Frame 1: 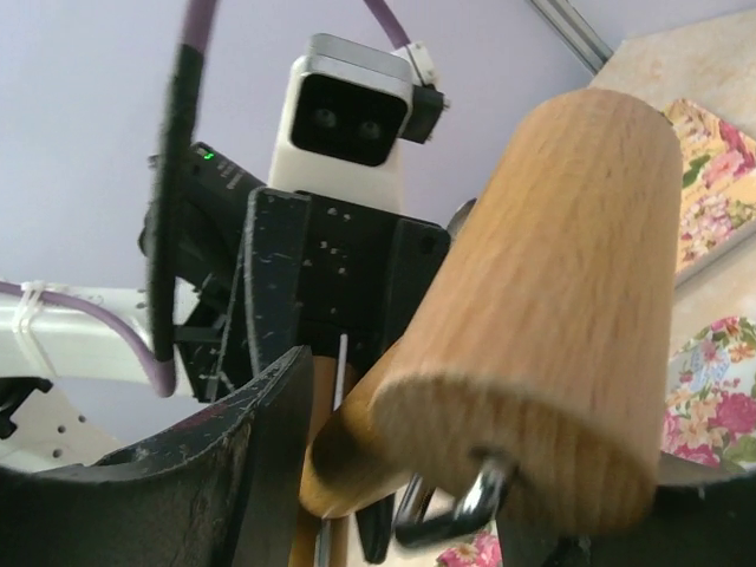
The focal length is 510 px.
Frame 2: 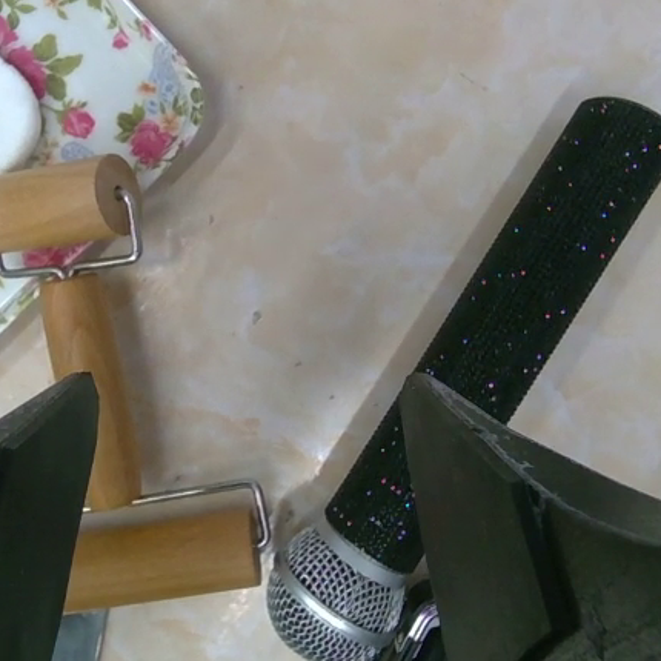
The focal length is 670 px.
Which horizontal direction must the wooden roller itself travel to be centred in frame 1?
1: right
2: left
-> 2
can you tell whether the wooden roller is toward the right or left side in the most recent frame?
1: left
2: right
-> 1
